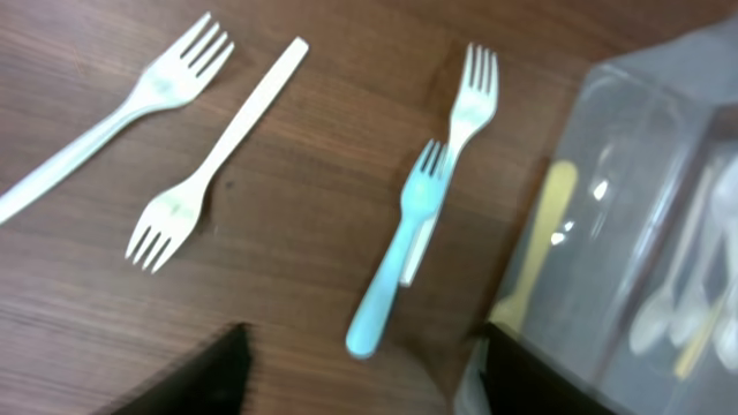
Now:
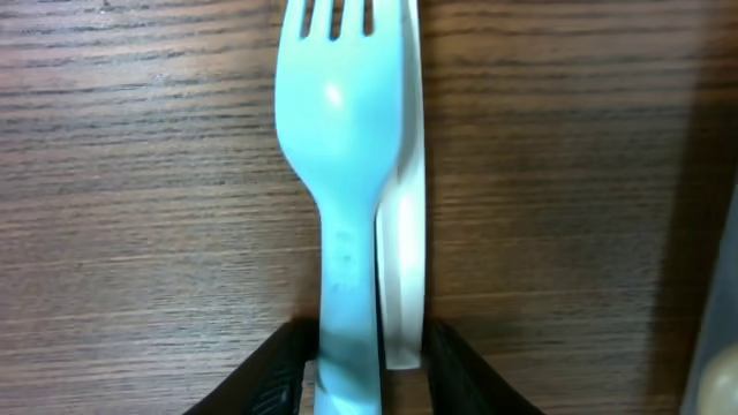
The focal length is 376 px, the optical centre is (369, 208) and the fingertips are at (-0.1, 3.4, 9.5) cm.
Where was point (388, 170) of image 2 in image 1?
[428, 216]
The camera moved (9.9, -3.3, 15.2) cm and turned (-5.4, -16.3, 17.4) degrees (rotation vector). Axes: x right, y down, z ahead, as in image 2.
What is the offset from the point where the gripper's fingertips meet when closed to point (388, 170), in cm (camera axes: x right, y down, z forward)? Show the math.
Match in image 1: (428, 216)
Lens distortion: small
Without the rotation = (428, 216) rotated by (5.4, 16.3, -17.4) degrees = (539, 143)
Disparity in x = 539 − 388 = 151 px
Pixels from centre = 539 − 369 = 170 px
Depth = (focal length × move right − pixels from centre × move ahead) ÷ disparity = (376 × 9.9 − 170 × 15.2) ÷ 151 = (3722.4 − 2584) ÷ 151 = 1138.4 ÷ 151 = 7.5 cm
Right of the camera = (x − centre x) × depth ÷ focal length = (388 − 369) × 7.5 ÷ 376 = 0.4 cm
Down from the camera = (y − centre y) × depth ÷ focal length = (170 − 208) × 7.5 ÷ 376 = -0.8 cm
Offset = (right, down, depth) − fingertips = (0.4, -0.8, 7.5) − (-0.1, 3.4, 9.5) = (0.5, -4.2, -2.0) cm
Would closing now pinch that exact spot? no
